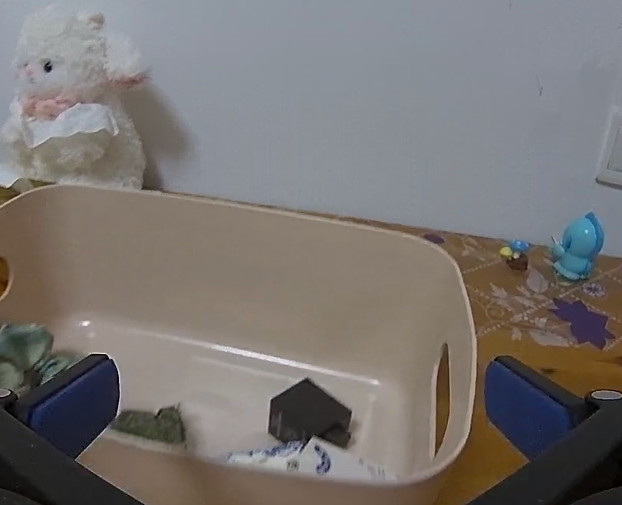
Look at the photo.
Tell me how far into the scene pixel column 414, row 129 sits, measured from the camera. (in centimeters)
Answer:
about 59.7cm
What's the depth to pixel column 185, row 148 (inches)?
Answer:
about 25.2in
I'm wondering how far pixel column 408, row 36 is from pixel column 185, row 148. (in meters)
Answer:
about 0.277m
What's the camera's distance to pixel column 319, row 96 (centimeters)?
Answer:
about 59.3cm
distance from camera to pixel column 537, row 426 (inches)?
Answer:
about 4.2in
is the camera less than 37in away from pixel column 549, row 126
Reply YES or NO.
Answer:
YES
